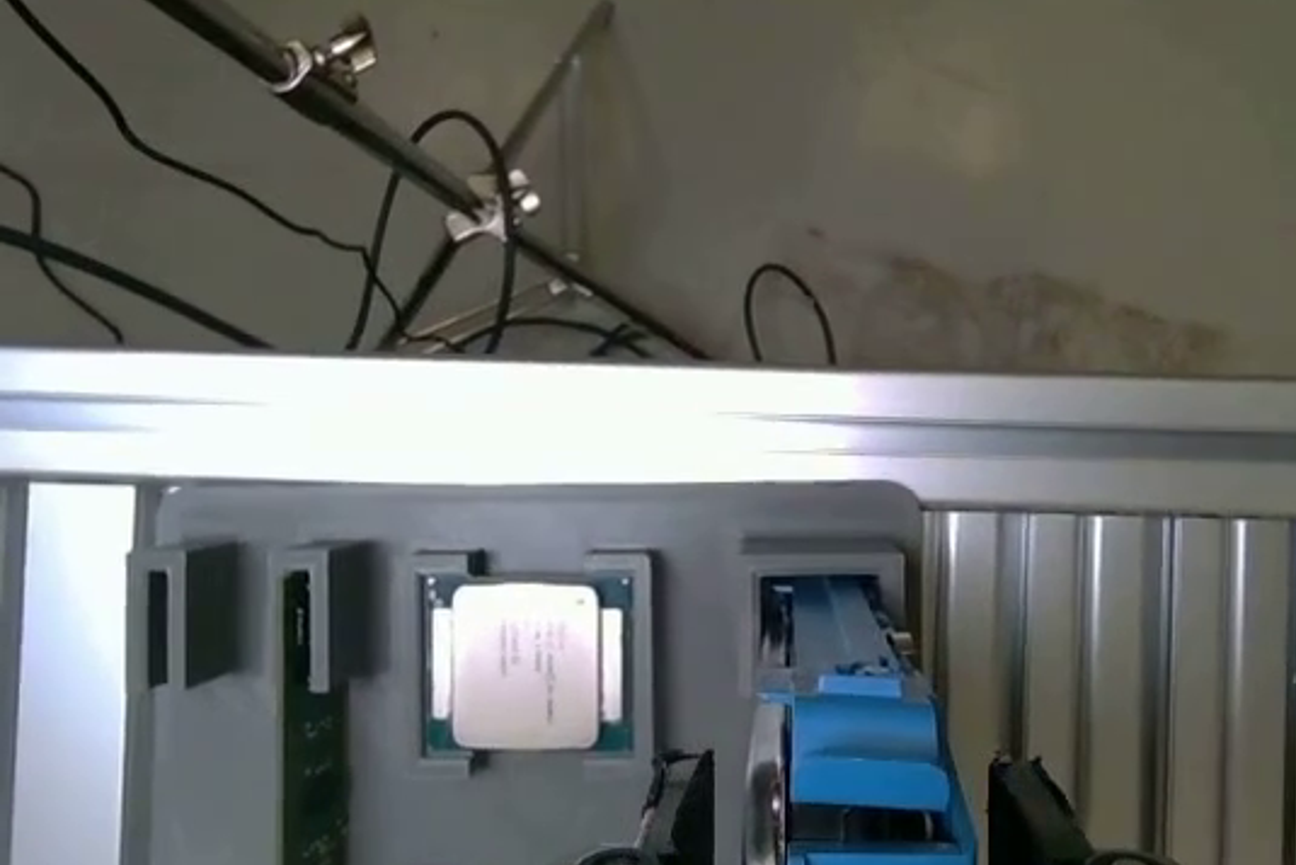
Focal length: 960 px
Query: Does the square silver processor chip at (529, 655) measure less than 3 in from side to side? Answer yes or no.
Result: yes
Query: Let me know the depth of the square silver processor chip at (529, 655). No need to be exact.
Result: 24 cm
